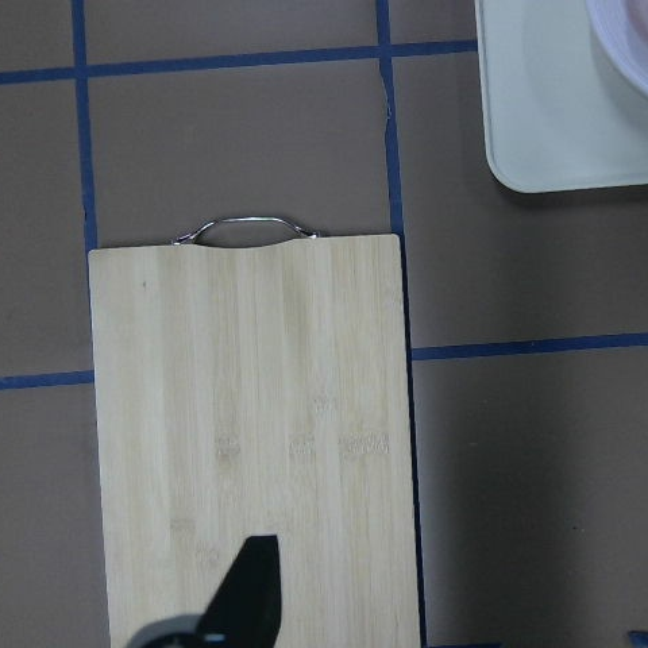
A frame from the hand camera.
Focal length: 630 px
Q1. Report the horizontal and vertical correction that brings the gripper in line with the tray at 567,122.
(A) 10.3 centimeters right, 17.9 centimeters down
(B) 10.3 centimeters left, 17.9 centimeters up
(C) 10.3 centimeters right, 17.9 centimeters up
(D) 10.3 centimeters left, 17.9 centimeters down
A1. C

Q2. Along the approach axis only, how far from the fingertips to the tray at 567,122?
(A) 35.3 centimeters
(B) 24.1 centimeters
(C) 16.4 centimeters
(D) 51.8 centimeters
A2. A

